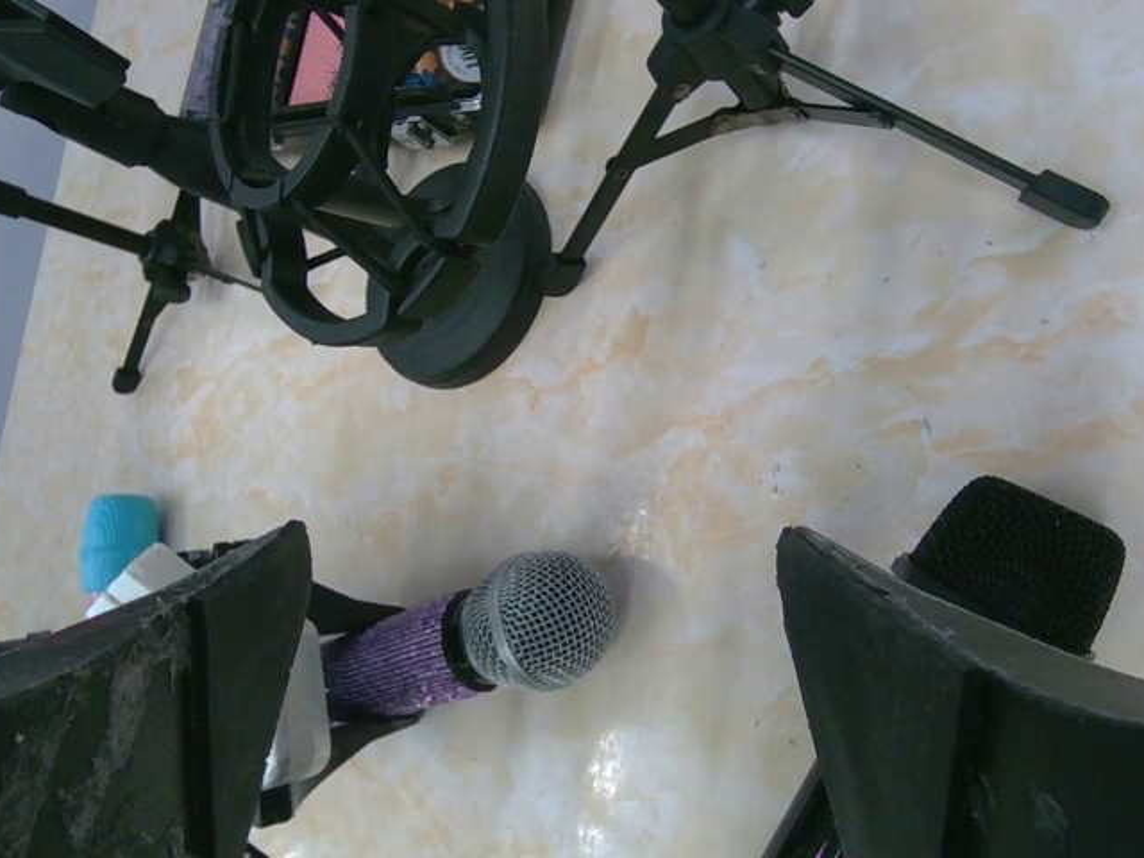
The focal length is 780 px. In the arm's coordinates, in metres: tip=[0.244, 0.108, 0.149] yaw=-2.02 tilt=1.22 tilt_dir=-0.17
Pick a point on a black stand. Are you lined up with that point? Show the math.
Black stand: at (723, 45)
Spot straight below the gripper: (797, 581)
Error right in the picture ≈ 0.013 m (measured parallel to the ground, though from here the point appears left of the landing spot)
Error up in the picture ≈ 0.156 m
Picture right, in the arm's axes = (cos(yaw), sin(yaw)) = (cos(-2.02), sin(-2.02)) = (-0.434, -0.901)
Picture up, in the arm's axes = (-sin(yaw), cos(yaw)) = (0.901, -0.434)
Move = error right × picture right + error up × picture up = 0.013 × (-0.434, -0.901) + 0.156 × (0.901, -0.434) = (0.135, -0.079) m
Target = tip + move = (0.244, 0.108) + (0.135, -0.079) = (0.379, 0.029) m
Length of the move = √(0.135² + (-0.079)²) = 0.156 m
Lined up (within 0.02 m)? 0.156 ≥ 0.02, so no
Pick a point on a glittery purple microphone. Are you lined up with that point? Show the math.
Glittery purple microphone: at (517, 633)
Spot straight below the gripper: (797, 581)
Error right in the picture ≈ -0.083 m
Error up in the picture ≈ -0.018 m
Picture right, in the arm's axes = (cos(yaw), sin(yaw)) = (cos(-2.02), sin(-2.02)) = (-0.434, -0.901)
Picture up, in the arm's axes = (-sin(yaw), cos(yaw)) = (0.901, -0.434)
Move = error right × picture right + error up × picture up = -0.083 × (-0.434, -0.901) + (-0.018) × (0.901, -0.434) = (0.020, 0.083) m
Target = tip + move = (0.244, 0.108) + (0.020, 0.083) = (0.264, 0.191) m
Length of the move = √(0.020² + 0.083²) = 0.085 m
Lined up (within 0.02 m)? 0.085 ≥ 0.02, so no
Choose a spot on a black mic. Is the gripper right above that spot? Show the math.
Black mic: at (1012, 558)
Spot straight below the gripper: (797, 581)
Error right in the picture ≈ 0.069 m
Error up in the picture ≈ 0.000 m
Picture right, in the arm's axes = (cos(yaw), sin(yaw)) = (cos(-2.02), sin(-2.02)) = (-0.434, -0.901)
Picture up, in the arm's axes = (-sin(yaw), cos(yaw)) = (0.901, -0.434)
Move = error right × picture right + error up × picture up = 0.069 × (-0.434, -0.901) + 0.000 × (0.901, -0.434) = (-0.030, -0.062) m
Target = tip + move = (0.244, 0.108) + (-0.030, -0.062) = (0.214, 0.046) m
Length of the move = √((-0.030)² + (-0.062)²) = 0.069 m
Lined up (within 0.02 m)? 0.069 ≥ 0.02, so no
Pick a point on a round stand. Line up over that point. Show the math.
Round stand: at (460, 347)
Spot straight below the gripper: (797, 581)
Error right in the picture ≈ -0.142 m
Error up in the picture ≈ 0.109 m
Picture right, in the arm's axes = (cos(yaw), sin(yaw)) = (cos(-2.02), sin(-2.02)) = (-0.434, -0.901)
Picture up, in the arm's axes = (-sin(yaw), cos(yaw)) = (0.901, -0.434)
Move = error right × picture right + error up × picture up = -0.142 × (-0.434, -0.901) + 0.109 × (0.901, -0.434) = (0.160, 0.081) m
Target = tip + move = (0.244, 0.108) + (0.160, 0.081) = (0.404, 0.189) m
Length of the move = √(0.160² + 0.081²) = 0.179 m
Lined up to begin with (within 0.02 m)? 0.179 ≥ 0.02, so no
